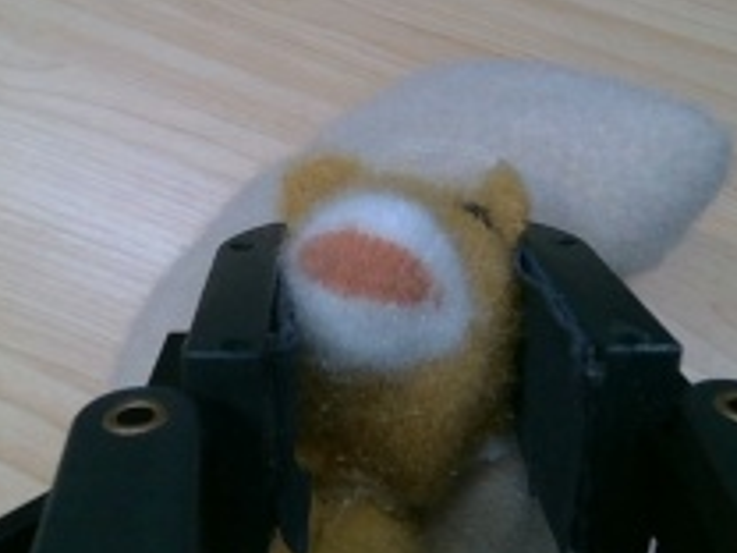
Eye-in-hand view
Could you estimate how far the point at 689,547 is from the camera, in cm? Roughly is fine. The camera is 7 cm from the point at 689,547.
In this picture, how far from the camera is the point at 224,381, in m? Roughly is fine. Looks like 0.07 m.
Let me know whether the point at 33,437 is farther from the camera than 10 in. No.
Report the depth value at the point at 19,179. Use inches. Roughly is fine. Close to 9 in.
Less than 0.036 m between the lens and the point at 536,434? No.
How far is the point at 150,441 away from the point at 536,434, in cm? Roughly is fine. approx 4 cm
